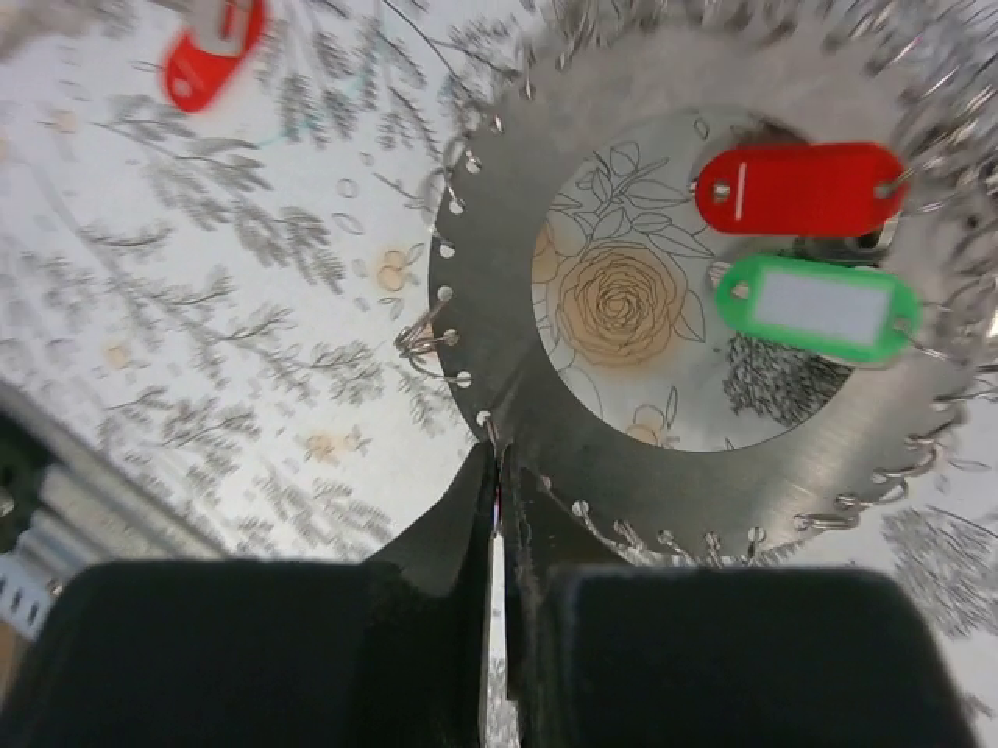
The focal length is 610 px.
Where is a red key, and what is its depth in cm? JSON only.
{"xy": [839, 187], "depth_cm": 14.5}
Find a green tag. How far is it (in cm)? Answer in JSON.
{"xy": [858, 315], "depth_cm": 15.0}
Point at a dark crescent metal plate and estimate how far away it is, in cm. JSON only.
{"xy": [691, 494], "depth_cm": 19.1}
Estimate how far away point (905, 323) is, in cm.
14.6
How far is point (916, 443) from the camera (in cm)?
17.0
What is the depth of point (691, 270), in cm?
17.7
